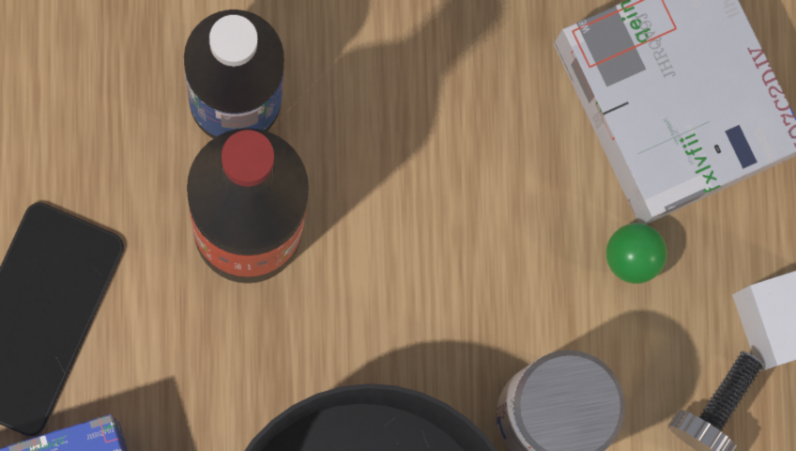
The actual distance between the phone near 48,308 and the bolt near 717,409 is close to 1.5 ft.
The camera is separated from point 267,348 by 5.1 ft.
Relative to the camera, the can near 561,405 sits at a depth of 4.8 ft.
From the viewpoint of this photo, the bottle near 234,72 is 4.7 ft away.
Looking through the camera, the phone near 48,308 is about 5.1 ft away.
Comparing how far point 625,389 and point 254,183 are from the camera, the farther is point 625,389.
